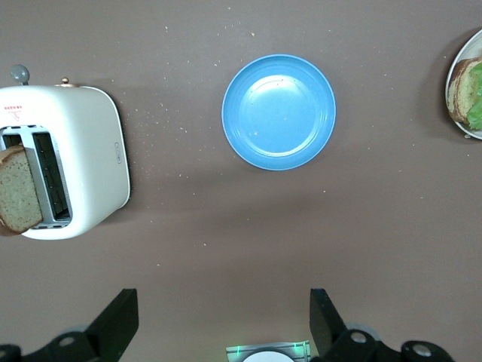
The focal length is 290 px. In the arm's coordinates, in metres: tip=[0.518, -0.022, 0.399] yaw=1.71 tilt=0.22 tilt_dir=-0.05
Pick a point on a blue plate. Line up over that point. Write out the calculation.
Blue plate: pixel (279, 112)
Spot straight below the gripper: (246, 153)
Offset right in the picture ≈ 0.058 m
Offset up in the picture ≈ 0.072 m
Picture right, in the arm's axes = (cos(yaw), sin(yaw)) = (cos(1.71), sin(1.71)) = (-0.139, 0.990)
Picture up, in the arm's axes = (-sin(yaw), cos(yaw)) = (-0.990, -0.139)
Move = offset right · picture right + offset up · picture up = 0.058 · (-0.139, 0.990) + 0.072 · (-0.990, -0.139) = (-0.079, 0.047) m
Target = tip + move = (0.518, -0.022) + (-0.079, 0.047) = (0.439, 0.025) m
Distance to move = √((-0.079)² + 0.047²) = 0.092 m
Already lined up (within 0.02 m)? 0.092 ≥ 0.02, so no
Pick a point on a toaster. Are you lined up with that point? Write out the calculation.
Toaster: pixel (65, 124)
Spot straight below the gripper: (246, 153)
Offset right in the picture ≈ -0.239 m
Offset up in the picture ≈ 0.073 m
Picture right, in the arm's axes = (cos(yaw), sin(yaw)) = (cos(1.71), sin(1.71)) = (-0.139, 0.990)
Picture up, in the arm's axes = (-sin(yaw), cos(yaw)) = (-0.990, -0.139)
Move = offset right · picture right + offset up · picture up = -0.239 · (-0.139, 0.990) + 0.073 · (-0.990, -0.139) = (-0.039, -0.247) m
Target = tip + move = (0.518, -0.022) + (-0.039, -0.247) = (0.479, -0.269) m
Distance to move = √((-0.039)² + (-0.247)²) = 0.250 m
Lined up (within 0.02 m)? 0.250 ≥ 0.02, so no
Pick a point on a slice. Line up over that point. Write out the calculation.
Slice: pixel (20, 214)
Spot straight below the gripper: (246, 153)
Offset right in the picture ≈ -0.297 m
Offset up in the picture ≈ -0.041 m
Picture right, in the arm's axes = (cos(yaw), sin(yaw)) = (cos(1.71), sin(1.71)) = (-0.139, 0.990)
Picture up, in the arm's axes = (-sin(yaw), cos(yaw)) = (-0.990, -0.139)
Move = offset right · picture right + offset up · picture up = -0.297 · (-0.139, 0.990) + (-0.041) · (-0.990, -0.139) = (0.082, -0.288) m
Target = tip + move = (0.518, -0.022) + (0.082, -0.288) = (0.600, -0.310) m
Distance to move = √(0.082² + (-0.288)²) = 0.299 m
Already lined up (within 0.02 m)? 0.299 ≥ 0.02, so no
